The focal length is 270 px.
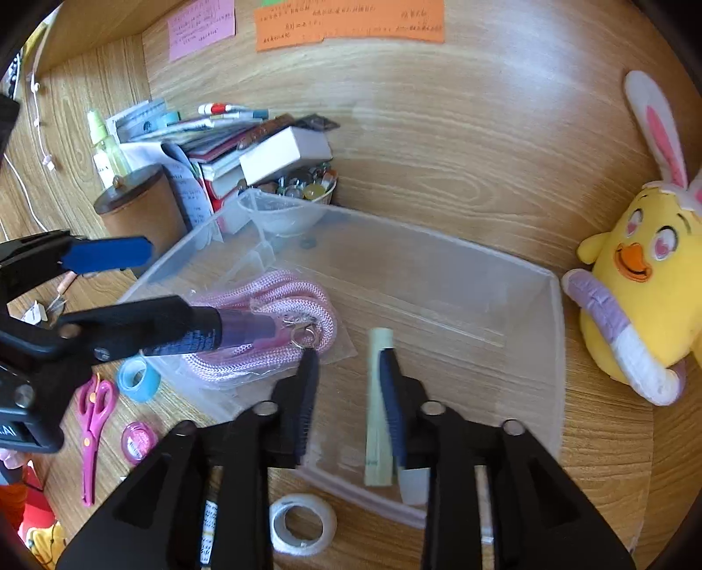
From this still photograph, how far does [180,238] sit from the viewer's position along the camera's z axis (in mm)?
260

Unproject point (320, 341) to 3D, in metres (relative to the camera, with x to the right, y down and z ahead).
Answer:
(-0.017, 0.034, 0.178)

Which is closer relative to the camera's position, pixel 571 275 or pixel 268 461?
pixel 268 461

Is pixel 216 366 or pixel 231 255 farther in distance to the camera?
pixel 231 255

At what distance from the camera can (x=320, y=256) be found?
0.243 m

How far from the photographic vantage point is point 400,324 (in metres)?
0.213

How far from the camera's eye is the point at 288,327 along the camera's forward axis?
0.173 meters

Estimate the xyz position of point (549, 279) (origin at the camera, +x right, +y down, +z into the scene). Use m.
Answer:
(0.135, -0.007, 0.144)

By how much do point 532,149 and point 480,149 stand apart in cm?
5.5

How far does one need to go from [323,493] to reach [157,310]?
0.138 meters

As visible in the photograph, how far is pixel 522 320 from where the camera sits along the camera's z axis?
0.175m

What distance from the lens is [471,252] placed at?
165 mm

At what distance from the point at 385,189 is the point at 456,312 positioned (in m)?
0.163

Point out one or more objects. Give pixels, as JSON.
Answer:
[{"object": "clear bin", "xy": [557, 333]}]

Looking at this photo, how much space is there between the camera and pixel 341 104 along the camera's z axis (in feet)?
0.782

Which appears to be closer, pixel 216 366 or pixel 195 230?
pixel 216 366

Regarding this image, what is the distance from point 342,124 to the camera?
255 millimetres
